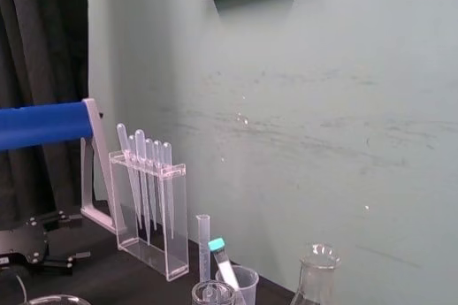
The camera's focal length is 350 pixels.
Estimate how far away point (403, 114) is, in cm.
58.5
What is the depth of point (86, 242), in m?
0.704
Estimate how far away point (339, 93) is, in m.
0.661
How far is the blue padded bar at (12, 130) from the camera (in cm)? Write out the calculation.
Real size ≈ 7.0 cm
Edge pixels: (10, 108), (15, 149)
Size in pixels = √((15 − 10)² + (149 − 108)²) = 41 px
Depth = focal length × real size / size in pixels = 350 × 7.0 / 41 = 59.8 cm
